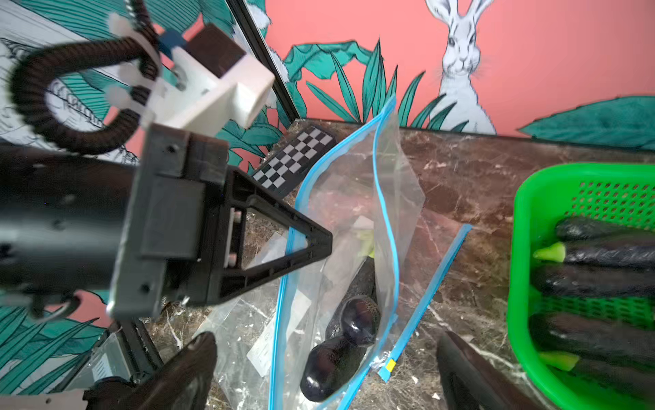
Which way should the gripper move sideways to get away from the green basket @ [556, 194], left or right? left
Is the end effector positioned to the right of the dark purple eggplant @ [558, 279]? no
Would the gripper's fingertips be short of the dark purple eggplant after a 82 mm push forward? yes
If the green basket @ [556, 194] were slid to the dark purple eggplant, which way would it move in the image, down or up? down
